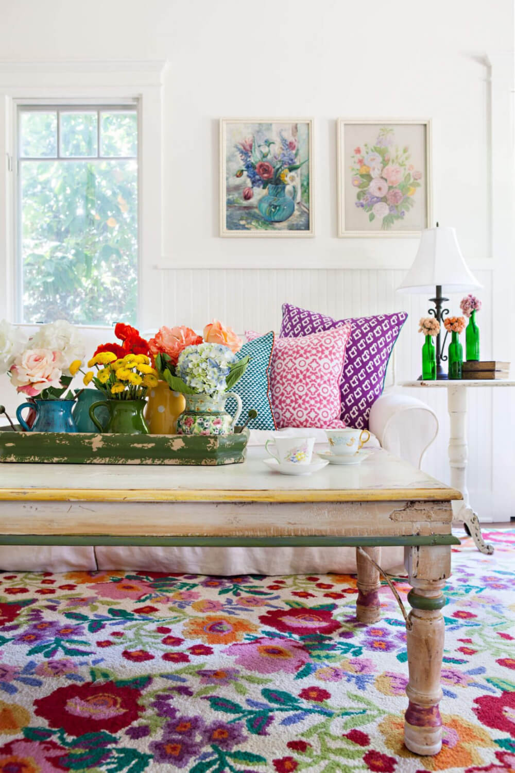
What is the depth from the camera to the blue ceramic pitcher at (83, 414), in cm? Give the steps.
Edges: (90, 388), (90, 433)
Actual span across the view ≈ 11.8 cm
Span in the image = 433 − 388 = 45 px
Focal length ≈ 600 px
Depth = focal length × actual span ÷ span in the image = 600 × 11.8 ÷ 45 = 157.3 cm
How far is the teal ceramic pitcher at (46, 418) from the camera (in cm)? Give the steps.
Edges: (15, 415), (72, 415)
Actual span across the view ≈ 14.7 cm
Span in the image = 72 − 15 = 57 px
Depth = focal length × actual span ÷ span in the image = 600 × 14.7 ÷ 57 = 154.7 cm
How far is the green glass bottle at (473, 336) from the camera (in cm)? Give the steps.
Edges: (473, 310), (473, 361)
Actual span across the view ≈ 24.2 cm
Span in the image = 361 − 310 = 51 px
Depth = focal length × actual span ÷ span in the image = 600 × 24.2 ÷ 51 = 284.7 cm
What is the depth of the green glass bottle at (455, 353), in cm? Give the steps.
Edges: (455, 332), (455, 379)
Actual span across the view ≈ 22.2 cm
Span in the image = 379 − 332 = 47 px
Depth = focal length × actual span ÷ span in the image = 600 × 22.2 ÷ 47 = 283.4 cm
